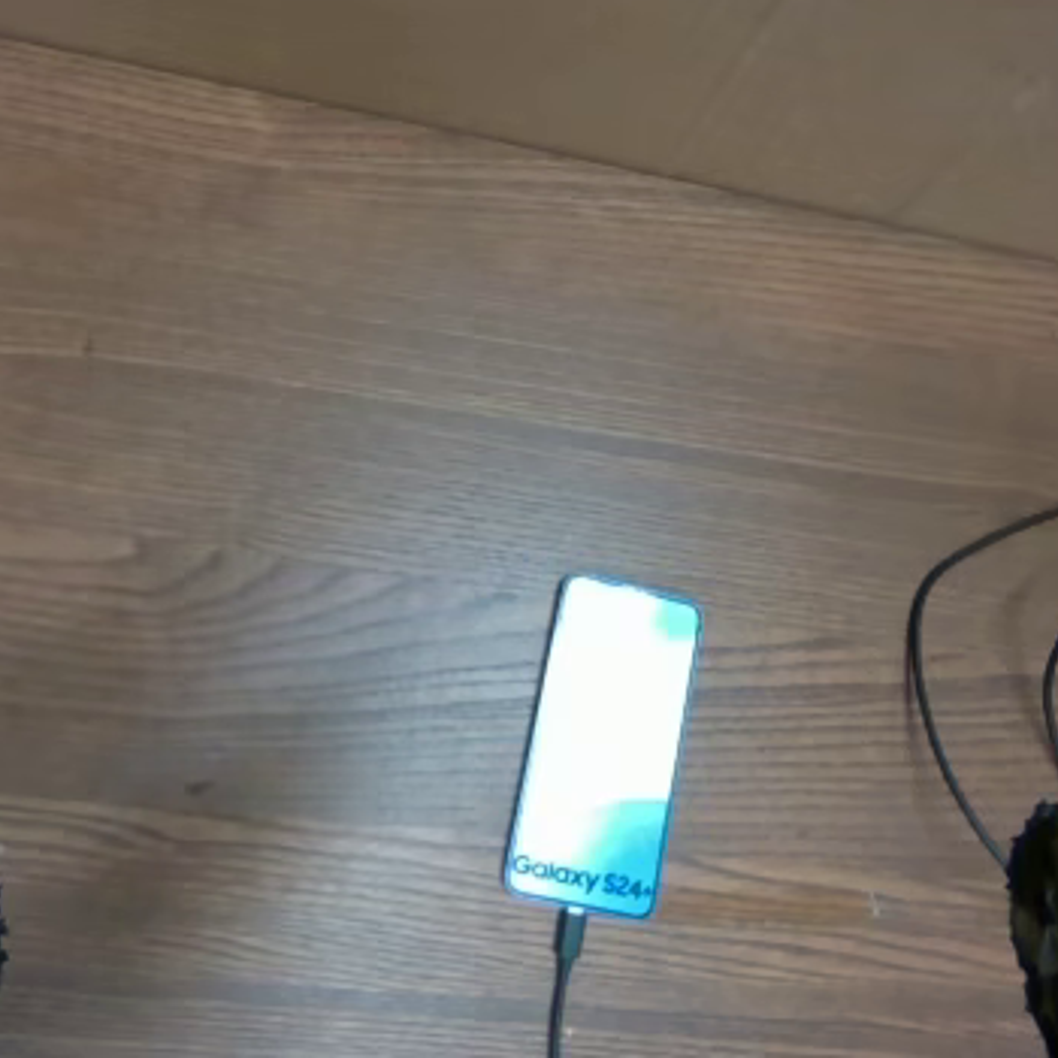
Judging by the image, how wide do you think the phone at (612,708) is in millimeters? Reply in plain English.
Probably around 75 millimetres.
Roughly how long would you say the phone at (612,708) is in millimeters? Reply in plain English.
close to 157 millimetres
